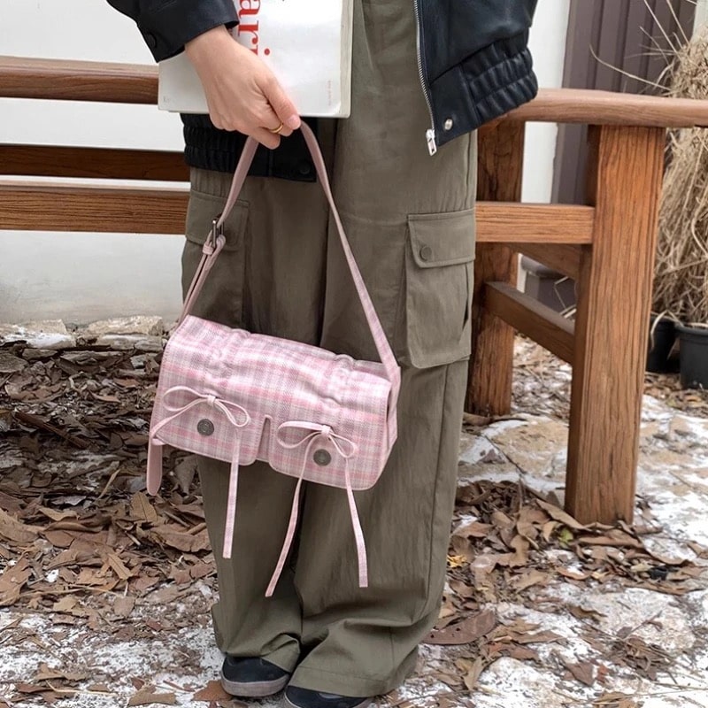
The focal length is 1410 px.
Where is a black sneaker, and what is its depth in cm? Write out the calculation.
Pixel: (252, 677)
Edge pixels: (221, 674), (287, 681)
Size in the image = sqrt((287 - 221)^2 + (681 - 674)^2) = 66 px
Real size: about 8.2 cm
Depth = focal length * real size / size in the image = 1410 * 8.2 / 66 = 175.2 cm
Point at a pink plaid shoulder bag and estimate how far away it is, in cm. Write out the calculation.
Pixel: (274, 396)
Edge pixels: (214, 222), (363, 587)
Size in the image = sqrt((363 - 214)^2 + (587 - 222)^2) = 394 px
Real size: about 45.1 cm
Depth = focal length * real size / size in the image = 1410 * 45.1 / 394 = 161.4 cm
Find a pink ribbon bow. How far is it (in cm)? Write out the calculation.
Pixel: (292, 525)
Edge pixels: (315, 424), (361, 587)
Size in the image = sqrt((361 - 315)^2 + (587 - 424)^2) = 169 px
Real size: about 19.2 cm
Depth = focal length * real size / size in the image = 1410 * 19.2 / 169 = 160.2 cm
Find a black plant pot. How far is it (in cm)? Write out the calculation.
Pixel: (661, 346)
Edge pixels: (661, 373), (662, 318)
Size in the image = sqrt((662 - 661)^2 + (373 - 318)^2) = 55 px
Real size: about 12.6 cm
Depth = focal length * real size / size in the image = 1410 * 12.6 / 55 = 323.0 cm
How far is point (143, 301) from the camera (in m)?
3.427
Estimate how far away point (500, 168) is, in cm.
250.3
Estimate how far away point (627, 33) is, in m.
3.332
